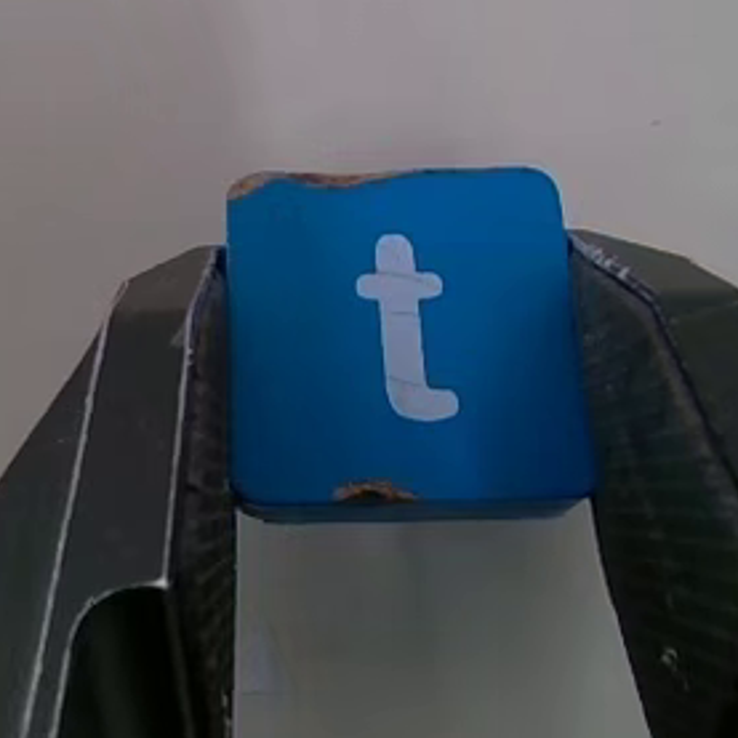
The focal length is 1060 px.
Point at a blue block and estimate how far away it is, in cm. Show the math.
Position in the image: (403, 334)
Opposite edges: (405, 174), (414, 515)
Apparent size = √((414 - 405)² + (515 - 174)²) = 341 px
True size ≈ 3.1 cm
Depth = focal length · true size / apparent size = 1060 · 3.1 / 341 = 9.6 cm
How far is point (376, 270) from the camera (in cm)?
9.6
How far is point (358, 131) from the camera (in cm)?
12.0
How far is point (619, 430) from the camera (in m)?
0.080
